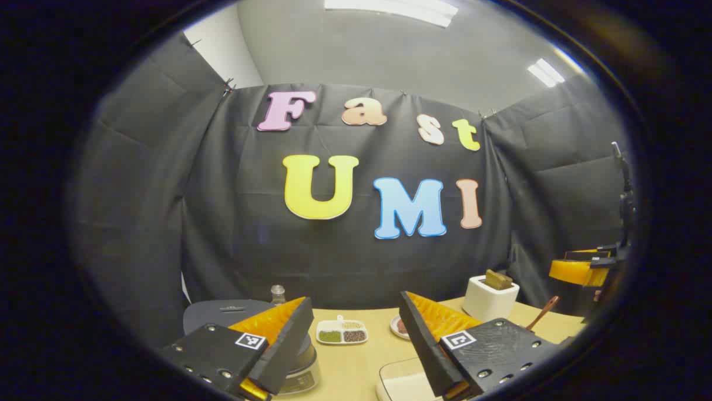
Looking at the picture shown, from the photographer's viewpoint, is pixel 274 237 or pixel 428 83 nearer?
pixel 274 237

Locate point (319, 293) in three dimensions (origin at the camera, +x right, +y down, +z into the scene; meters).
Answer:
(-0.164, 0.476, 0.740)

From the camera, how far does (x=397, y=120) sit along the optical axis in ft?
3.198

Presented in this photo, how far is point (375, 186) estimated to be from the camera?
0.878 meters

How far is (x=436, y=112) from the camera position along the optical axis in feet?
3.322

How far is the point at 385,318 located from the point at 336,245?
0.417 meters

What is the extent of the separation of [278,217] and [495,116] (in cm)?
133.1

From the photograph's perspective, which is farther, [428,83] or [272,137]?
[428,83]

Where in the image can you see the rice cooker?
(233,312)

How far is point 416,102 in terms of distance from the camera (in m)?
1.015

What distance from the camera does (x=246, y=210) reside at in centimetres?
75.1

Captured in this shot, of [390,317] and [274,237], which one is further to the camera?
[274,237]

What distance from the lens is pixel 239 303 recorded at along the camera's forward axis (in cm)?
30.7

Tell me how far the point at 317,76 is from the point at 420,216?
2.643m

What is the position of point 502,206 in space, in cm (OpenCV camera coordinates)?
(83.3, 3.4, 82.9)

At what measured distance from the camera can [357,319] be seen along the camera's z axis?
23.18 inches

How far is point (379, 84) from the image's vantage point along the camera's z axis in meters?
2.144

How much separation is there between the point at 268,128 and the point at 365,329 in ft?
3.794
